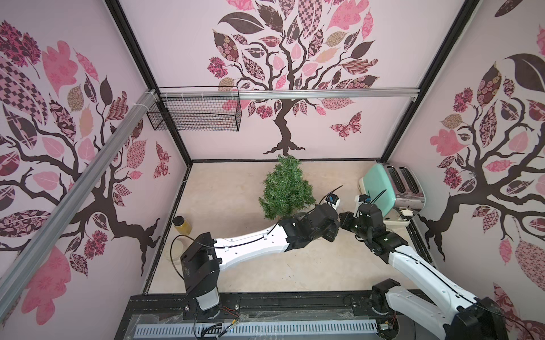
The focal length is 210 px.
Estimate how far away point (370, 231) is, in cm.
62.4
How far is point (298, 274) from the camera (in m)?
0.828
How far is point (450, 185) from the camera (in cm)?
81.1
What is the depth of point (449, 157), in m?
0.813
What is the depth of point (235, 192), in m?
1.093
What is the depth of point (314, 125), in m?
1.126
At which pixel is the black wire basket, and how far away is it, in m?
(227, 115), 0.839 m
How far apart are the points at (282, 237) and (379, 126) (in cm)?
94.8
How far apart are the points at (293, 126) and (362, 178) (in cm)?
46.5
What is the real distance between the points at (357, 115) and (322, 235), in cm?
73.9
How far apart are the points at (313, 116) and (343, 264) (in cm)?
72.2
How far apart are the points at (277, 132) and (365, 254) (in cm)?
74.0
